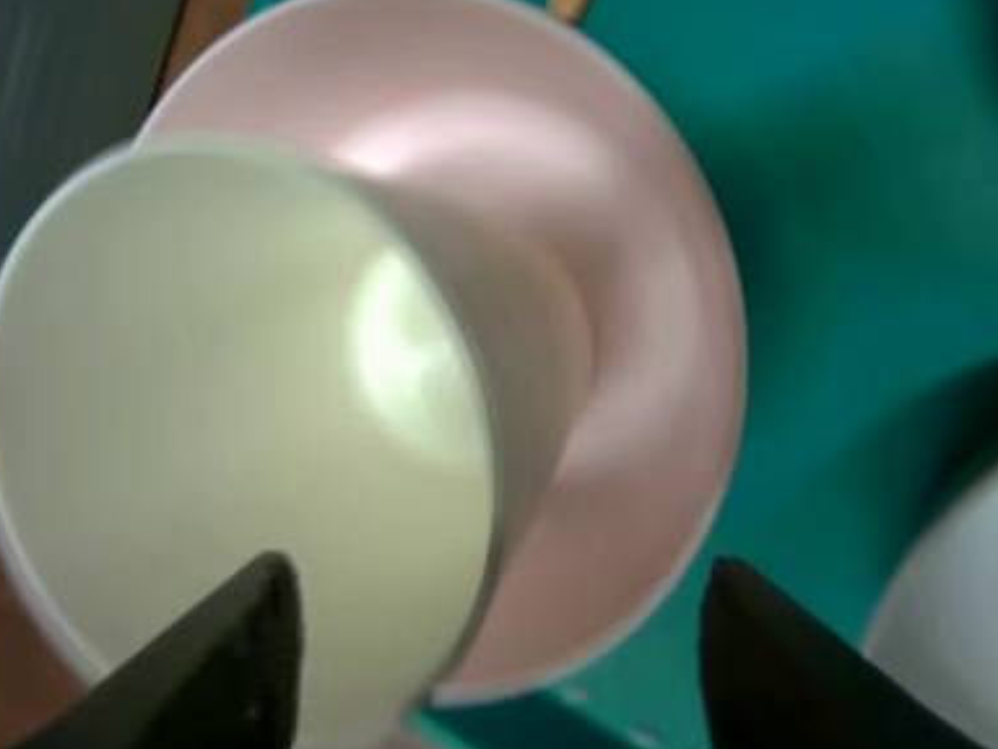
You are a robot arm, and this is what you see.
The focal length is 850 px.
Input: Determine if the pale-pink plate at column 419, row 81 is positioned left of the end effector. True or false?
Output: True
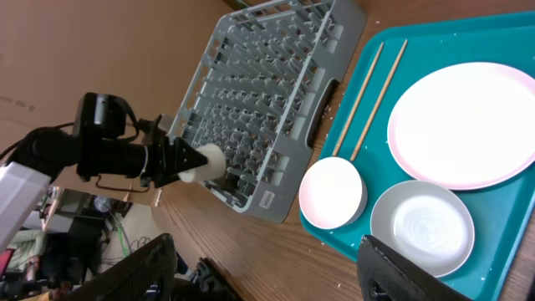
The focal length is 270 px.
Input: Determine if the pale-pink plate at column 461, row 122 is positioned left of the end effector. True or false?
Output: False
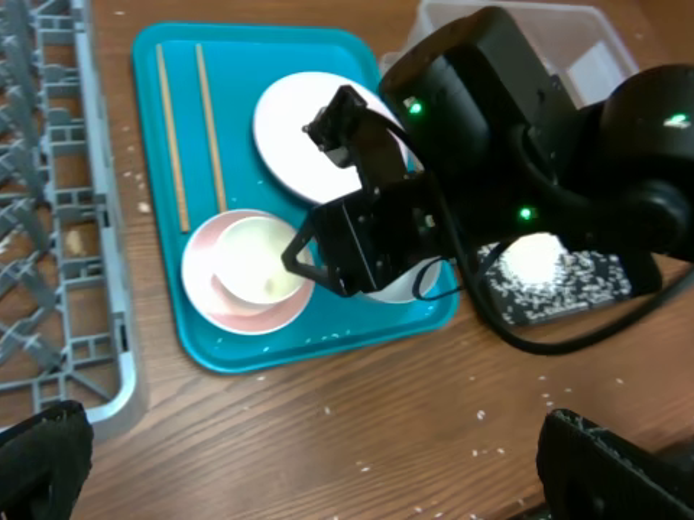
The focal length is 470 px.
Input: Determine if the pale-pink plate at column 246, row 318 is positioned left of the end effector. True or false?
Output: True
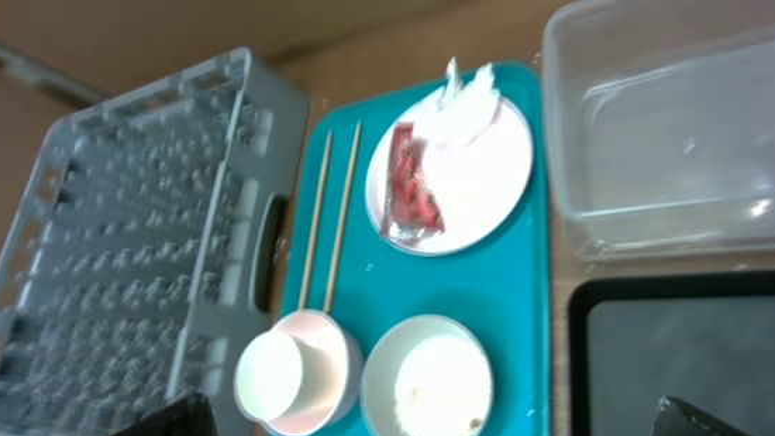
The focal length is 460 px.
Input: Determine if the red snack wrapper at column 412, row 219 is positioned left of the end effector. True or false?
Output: True
